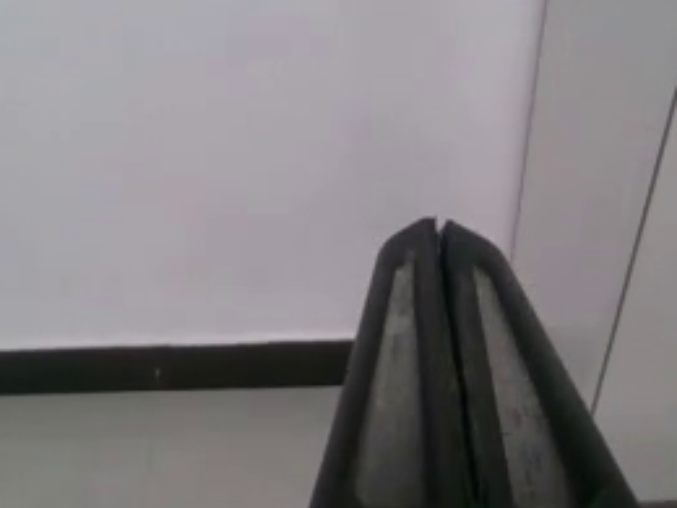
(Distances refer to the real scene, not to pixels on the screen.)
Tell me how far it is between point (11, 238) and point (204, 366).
Approximately 23.0 centimeters.
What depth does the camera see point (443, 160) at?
Approximately 76.2 centimeters.
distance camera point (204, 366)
Approximately 89.1 centimeters.
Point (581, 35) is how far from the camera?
Approximately 57.0 centimeters.
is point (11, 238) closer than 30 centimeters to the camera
No.
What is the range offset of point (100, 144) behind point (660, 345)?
Approximately 17.8 centimeters.
